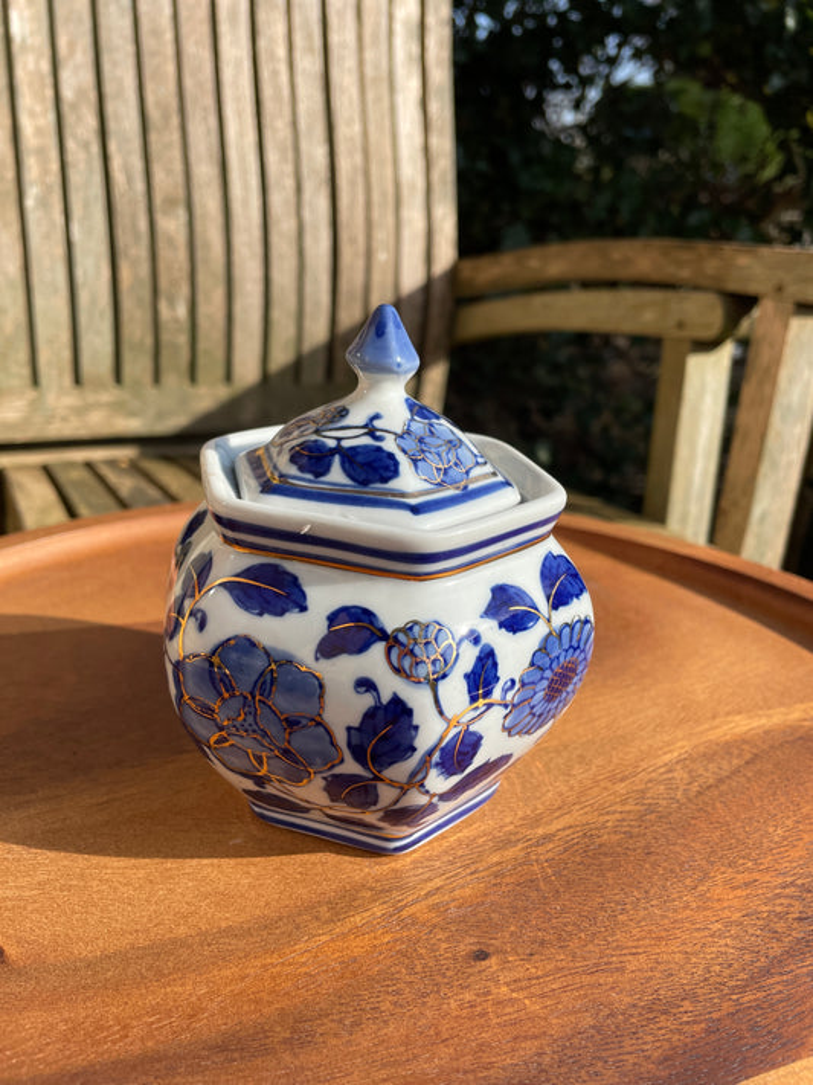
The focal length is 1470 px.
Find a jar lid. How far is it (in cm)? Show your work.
Position in the image: (375, 449)
Edge pixels: (244, 452), (516, 489)
Size in pixels = √((516 − 244)² + (489 − 452)²) = 275 px
True size ≈ 6.4 cm
Distance = focal length × true size ÷ size in pixels = 1470 × 6.4 ÷ 275 = 34.2 cm
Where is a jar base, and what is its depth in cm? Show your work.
Position in the image: (365, 833)
Edge pixels: (261, 818), (490, 797)
Size in pixels = √((490 − 261)² + (818 − 797)²) = 230 px
True size ≈ 5.6 cm
Distance = focal length × true size ÷ size in pixels = 1470 × 5.6 ÷ 230 = 35.8 cm
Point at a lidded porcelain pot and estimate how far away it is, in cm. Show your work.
Position in the image: (374, 612)
Edge pixels: (360, 846), (388, 305)
Size in pixels = √((388 − 360)² + (846 − 305)²) = 542 px
True size ≈ 12.3 cm
Distance = focal length × true size ÷ size in pixels = 1470 × 12.3 ÷ 542 = 33.4 cm
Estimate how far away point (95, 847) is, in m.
0.358
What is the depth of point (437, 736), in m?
0.327
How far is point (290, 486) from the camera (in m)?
0.339
